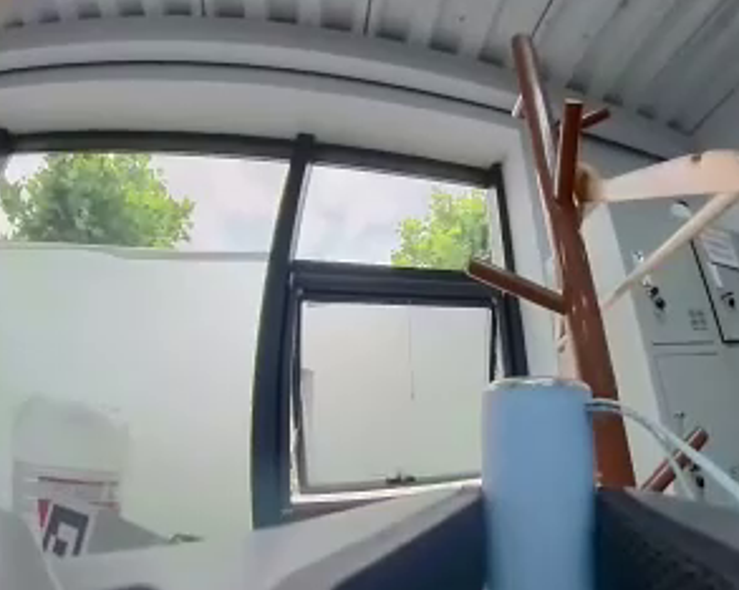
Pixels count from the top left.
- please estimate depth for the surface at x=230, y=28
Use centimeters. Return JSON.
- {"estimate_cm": 157}
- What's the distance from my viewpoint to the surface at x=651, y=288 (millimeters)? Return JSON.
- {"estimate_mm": 789}
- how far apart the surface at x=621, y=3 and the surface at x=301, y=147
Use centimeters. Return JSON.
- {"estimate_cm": 159}
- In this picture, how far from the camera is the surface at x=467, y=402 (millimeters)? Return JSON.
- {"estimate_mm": 1602}
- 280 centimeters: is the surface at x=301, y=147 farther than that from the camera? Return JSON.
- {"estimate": false}
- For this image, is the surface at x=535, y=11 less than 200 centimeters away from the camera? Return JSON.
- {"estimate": true}
